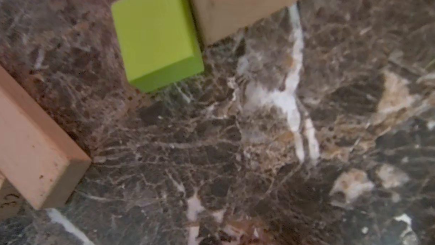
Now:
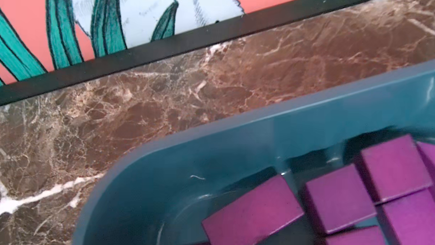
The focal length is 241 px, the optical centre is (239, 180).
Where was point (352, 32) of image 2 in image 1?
out of view
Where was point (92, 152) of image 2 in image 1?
out of view
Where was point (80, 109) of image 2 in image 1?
out of view
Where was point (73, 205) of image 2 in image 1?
out of view
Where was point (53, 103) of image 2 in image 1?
out of view
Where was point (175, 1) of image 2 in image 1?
out of view
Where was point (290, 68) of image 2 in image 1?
out of view
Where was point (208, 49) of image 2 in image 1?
out of view
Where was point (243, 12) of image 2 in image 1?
out of view
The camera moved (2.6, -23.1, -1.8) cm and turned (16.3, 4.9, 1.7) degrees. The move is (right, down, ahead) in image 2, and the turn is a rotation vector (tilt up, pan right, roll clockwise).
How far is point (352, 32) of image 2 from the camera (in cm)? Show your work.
Match in image 1: out of view, so can't triangulate
Estimated depth ~ 18.7 cm
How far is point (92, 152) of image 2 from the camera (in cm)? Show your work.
Match in image 1: out of view, so can't triangulate
Estimated depth ~ 19.1 cm
